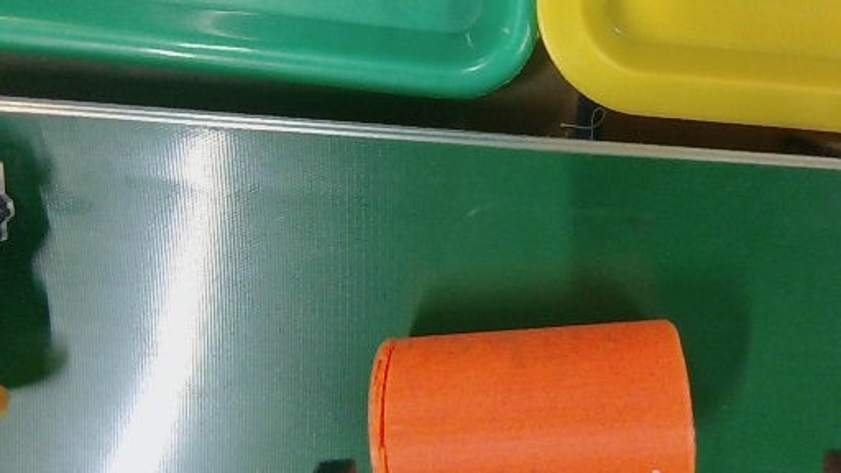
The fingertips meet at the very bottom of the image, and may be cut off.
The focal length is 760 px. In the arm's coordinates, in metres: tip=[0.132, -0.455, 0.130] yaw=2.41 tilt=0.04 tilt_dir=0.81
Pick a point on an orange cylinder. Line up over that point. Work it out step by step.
Orange cylinder: pixel (531, 413)
Where the gripper would land: (577, 414)
Gap right in the picture ~ -0.011 m
Gap up in the picture ~ 0.001 m
Picture right, in the arm's axes = (cos(yaw), sin(yaw)) = (cos(2.41), sin(2.41)) = (-0.744, 0.668)
Picture up, in the arm's axes = (-sin(yaw), cos(yaw)) = (-0.668, -0.744)
Move = gap right * picture right + gap up * picture up = -0.011 * (-0.744, 0.668) + 0.001 * (-0.668, -0.744) = (0.008, -0.008) m
New position = tip + move = (0.132, -0.455) + (0.008, -0.008) = (0.140, -0.463) m
Length of the move = sqrt(0.008**2 + (-0.008)**2) = 0.011 m
Lined up before moving (within 0.02 m)? 0.011 < 0.02, so yes
